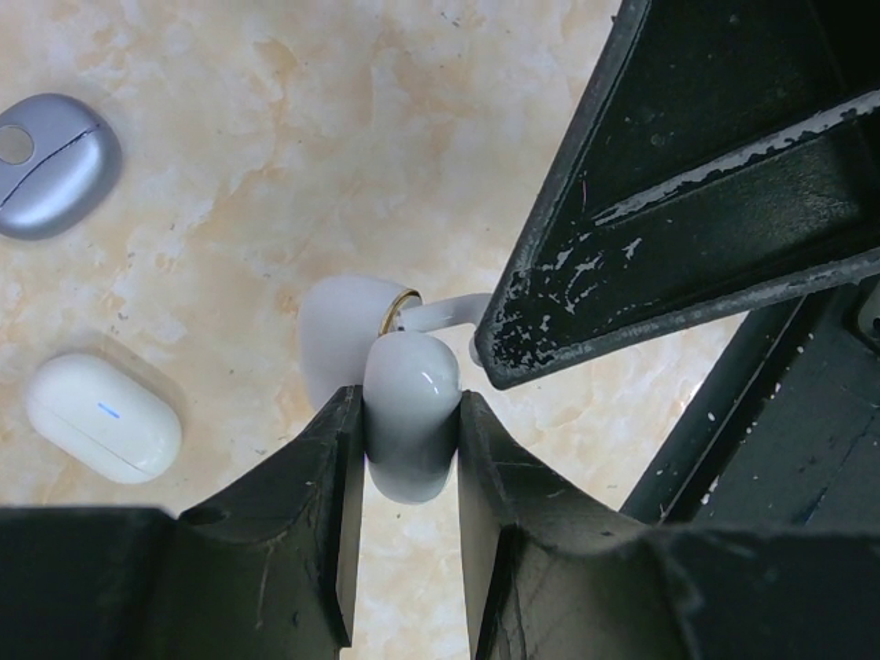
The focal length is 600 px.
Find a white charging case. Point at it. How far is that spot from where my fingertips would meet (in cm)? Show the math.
Where the fingertips would meet: at (408, 407), depth ≈ 14.9 cm
White charging case: at (96, 413), depth ≈ 24.6 cm
Forward = object depth − fingertip depth = 24.6 − 14.9 = 9.7 cm
Right of the fingertips ≈ -13.0 cm
Down from the fingertips ≈ 1.5 cm
Total distance = √(forward² + right² + down²) = √(9.7² + (-13.0)² + 1.5²) = 16.3 cm
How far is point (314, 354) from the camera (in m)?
0.147
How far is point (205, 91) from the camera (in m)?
0.269
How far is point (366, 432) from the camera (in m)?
0.134
